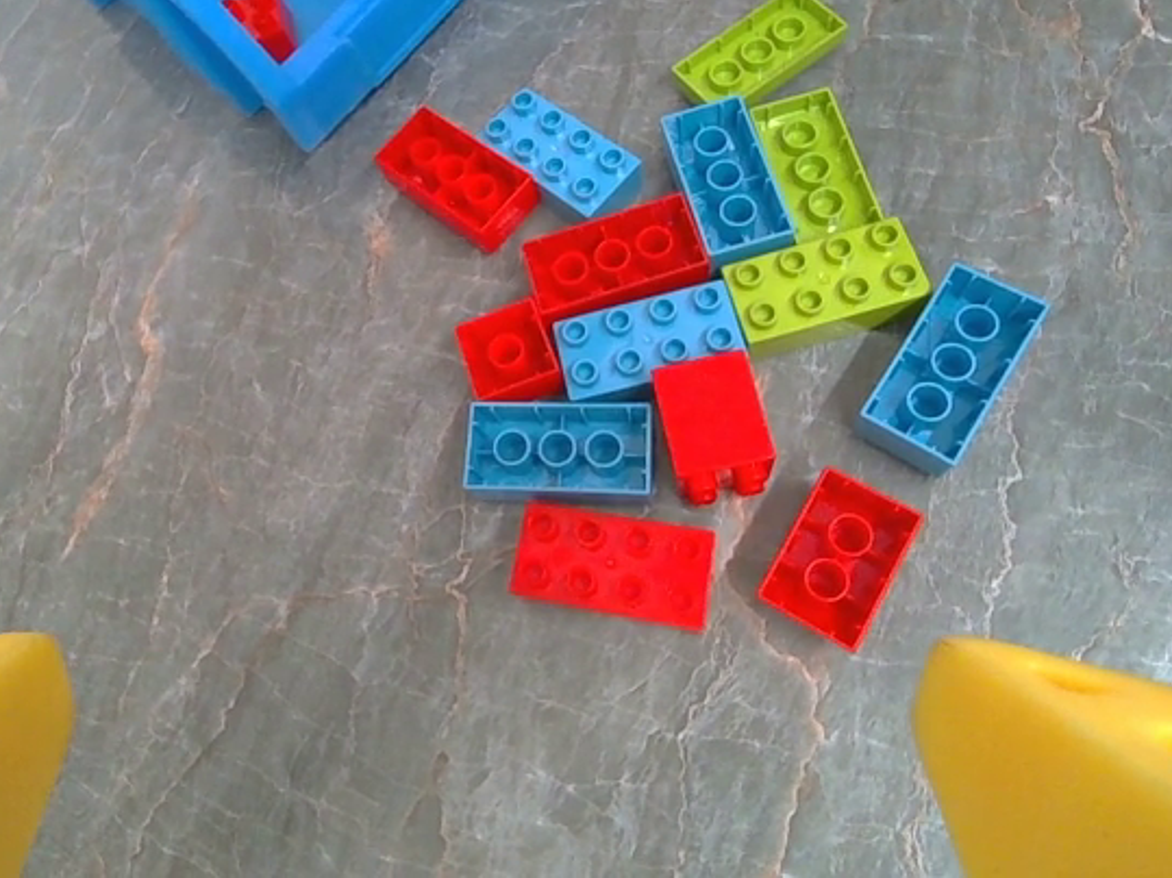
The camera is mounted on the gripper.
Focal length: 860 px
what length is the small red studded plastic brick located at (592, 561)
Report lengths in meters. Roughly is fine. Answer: 0.06 meters
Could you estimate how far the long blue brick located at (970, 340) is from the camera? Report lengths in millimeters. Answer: 275 millimeters
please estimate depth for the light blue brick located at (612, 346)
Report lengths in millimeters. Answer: 307 millimeters
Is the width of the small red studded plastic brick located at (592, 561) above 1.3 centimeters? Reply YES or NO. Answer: YES
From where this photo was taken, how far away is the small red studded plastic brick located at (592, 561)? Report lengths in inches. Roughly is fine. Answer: 11 inches
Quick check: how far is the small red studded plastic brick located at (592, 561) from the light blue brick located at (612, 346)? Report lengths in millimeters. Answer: 76 millimeters
